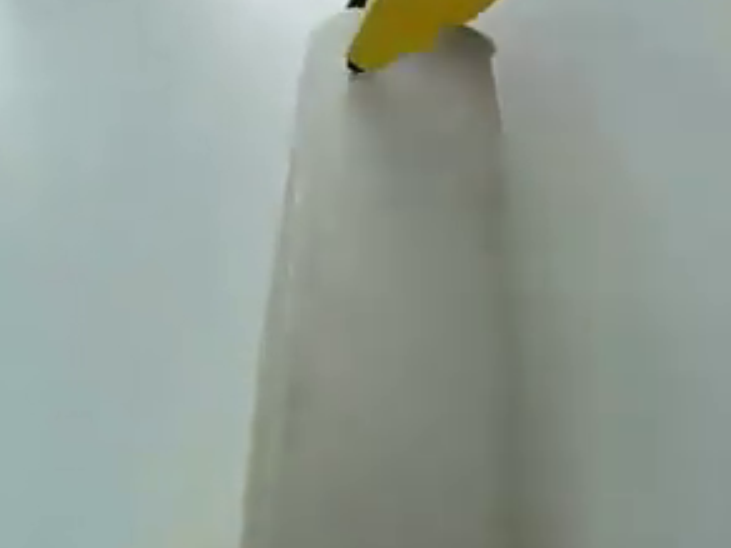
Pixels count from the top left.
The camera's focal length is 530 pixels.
### Is the point at (607, 206) further away from the camera than the point at (549, 46)?
a: No
b: Yes
a

### is the camera less than 5.4cm away from the point at (334, 188)
a: Yes
b: No
b

### What is the distance between the camera and the point at (451, 188)?
a: 8.5cm
b: 12.3cm
b

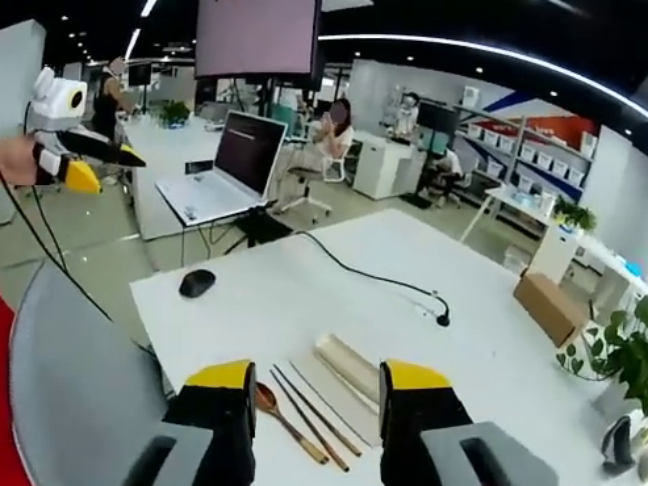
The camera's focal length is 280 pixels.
### Is the point at (519, 202) further away from the camera than the point at (281, 113)?
a: Yes
b: No
a

### is the camera less than 60cm away from the point at (422, 275)
a: Yes
b: No
b

### What is the distance between the camera and the point at (483, 283)?
a: 189.0cm
b: 88.8cm
c: 19.6cm
d: 41.7cm
b

